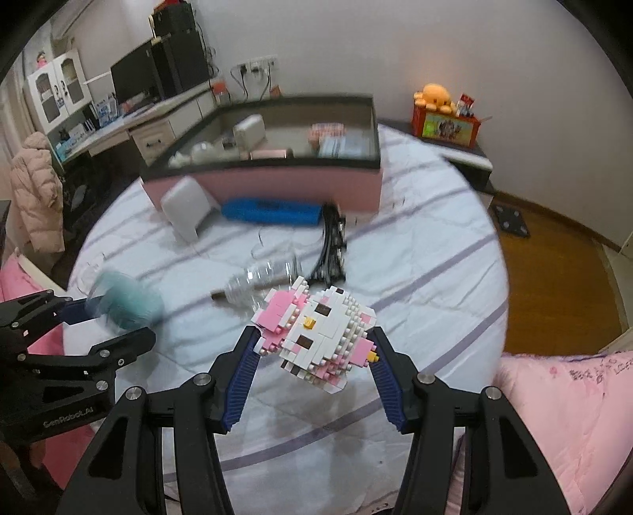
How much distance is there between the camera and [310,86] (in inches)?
41.33

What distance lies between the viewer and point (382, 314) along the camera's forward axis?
16.4cm

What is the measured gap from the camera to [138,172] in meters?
1.83

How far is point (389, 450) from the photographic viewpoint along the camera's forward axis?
0.364 ft

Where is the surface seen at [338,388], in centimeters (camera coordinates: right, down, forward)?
(1.2, 5.3, 10.2)

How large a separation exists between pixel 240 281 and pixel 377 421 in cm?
13.4

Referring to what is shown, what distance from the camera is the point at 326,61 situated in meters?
0.91

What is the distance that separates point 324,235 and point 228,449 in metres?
0.18

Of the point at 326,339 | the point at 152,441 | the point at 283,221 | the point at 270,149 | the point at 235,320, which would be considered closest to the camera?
the point at 152,441

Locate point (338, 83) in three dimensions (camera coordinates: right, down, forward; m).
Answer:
(0.143, -0.998, 1.008)

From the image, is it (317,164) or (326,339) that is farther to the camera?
(317,164)

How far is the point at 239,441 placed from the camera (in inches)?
4.69

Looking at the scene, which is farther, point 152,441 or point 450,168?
point 450,168

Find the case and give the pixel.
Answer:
(127, 301)

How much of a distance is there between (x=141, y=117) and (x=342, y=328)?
1315mm

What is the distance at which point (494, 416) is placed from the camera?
48 mm

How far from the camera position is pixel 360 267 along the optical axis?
0.617 ft

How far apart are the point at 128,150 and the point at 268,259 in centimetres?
247.1
